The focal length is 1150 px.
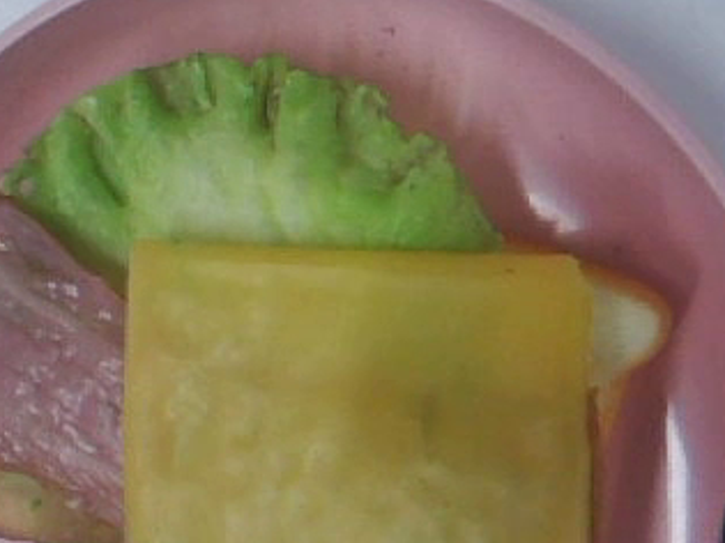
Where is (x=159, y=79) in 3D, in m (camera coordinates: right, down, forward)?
(-0.039, -0.037, 0.220)

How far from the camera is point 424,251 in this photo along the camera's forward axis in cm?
20.7

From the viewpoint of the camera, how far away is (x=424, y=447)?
7.88 inches

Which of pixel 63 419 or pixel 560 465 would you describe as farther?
pixel 63 419

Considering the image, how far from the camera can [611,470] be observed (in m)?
0.22

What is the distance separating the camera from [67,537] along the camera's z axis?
0.23m

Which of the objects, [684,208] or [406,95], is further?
[406,95]

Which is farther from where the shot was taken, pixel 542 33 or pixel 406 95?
pixel 406 95

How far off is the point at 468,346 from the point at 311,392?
0.03m

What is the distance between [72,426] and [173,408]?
0.94 inches

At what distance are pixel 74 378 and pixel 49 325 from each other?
0.46 inches

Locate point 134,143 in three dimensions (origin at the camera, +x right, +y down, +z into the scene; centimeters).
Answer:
(-4.4, -2.5, 22.1)

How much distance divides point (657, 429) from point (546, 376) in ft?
0.12

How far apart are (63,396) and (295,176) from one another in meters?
0.06

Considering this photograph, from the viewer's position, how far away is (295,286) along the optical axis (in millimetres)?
208

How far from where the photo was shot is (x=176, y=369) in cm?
21.4

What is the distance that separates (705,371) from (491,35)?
0.234 feet

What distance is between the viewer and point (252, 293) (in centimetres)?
21.0

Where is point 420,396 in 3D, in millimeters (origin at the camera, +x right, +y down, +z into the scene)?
(10, 22, 200)

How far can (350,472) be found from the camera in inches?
8.03

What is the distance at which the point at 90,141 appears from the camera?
225 mm
